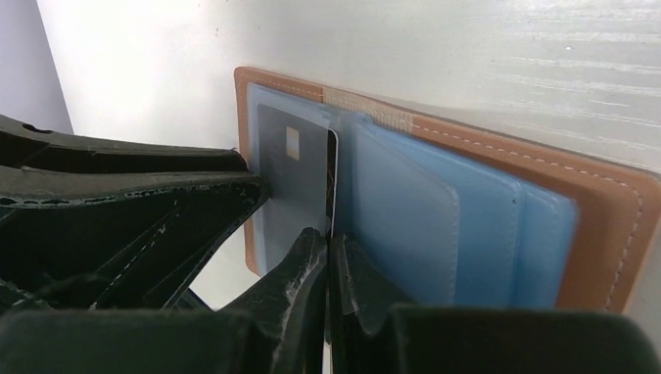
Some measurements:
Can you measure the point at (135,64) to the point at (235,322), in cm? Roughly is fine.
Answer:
Looks like 30 cm.
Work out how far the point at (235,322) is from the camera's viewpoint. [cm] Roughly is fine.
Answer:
Roughly 4 cm.
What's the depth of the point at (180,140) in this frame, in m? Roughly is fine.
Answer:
Approximately 0.27 m.
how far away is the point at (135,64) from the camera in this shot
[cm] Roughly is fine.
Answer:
It's 29 cm away.
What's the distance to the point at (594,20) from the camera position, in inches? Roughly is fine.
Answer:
Depth: 3 in.
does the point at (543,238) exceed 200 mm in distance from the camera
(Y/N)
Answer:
N
